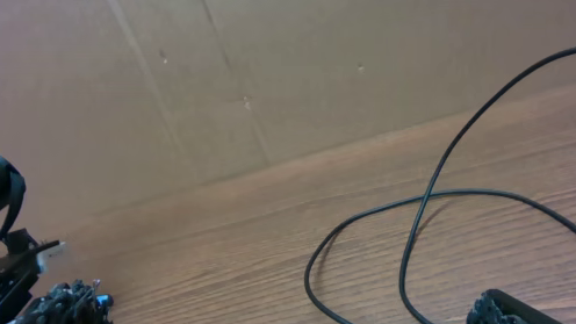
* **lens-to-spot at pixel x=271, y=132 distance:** 63.1 centimetres
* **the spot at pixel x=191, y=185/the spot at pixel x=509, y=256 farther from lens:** The spot at pixel x=191, y=185
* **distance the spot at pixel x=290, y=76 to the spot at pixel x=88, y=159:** 40.9 centimetres
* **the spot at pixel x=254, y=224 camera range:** 50.3 centimetres
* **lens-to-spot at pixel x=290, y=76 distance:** 58.8 centimetres
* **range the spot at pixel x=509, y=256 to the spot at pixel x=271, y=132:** 40.6 centimetres
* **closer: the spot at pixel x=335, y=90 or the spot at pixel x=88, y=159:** The spot at pixel x=335, y=90
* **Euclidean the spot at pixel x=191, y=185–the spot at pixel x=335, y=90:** 31.3 centimetres
